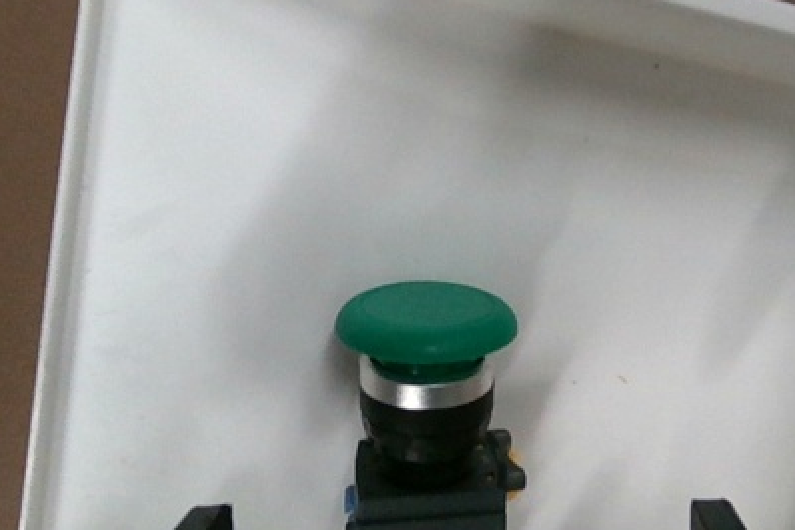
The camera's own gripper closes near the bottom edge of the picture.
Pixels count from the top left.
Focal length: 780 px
If I wanted my jaws lined up with the green cap, how far would I slide sideways? Maybe 0.007 m left.
Using the camera on my hand, how far up or down is the green cap from where I point? Estimate: 0.042 m up.
I want to know how far the green cap is from the camera. 0.163 m from the camera.
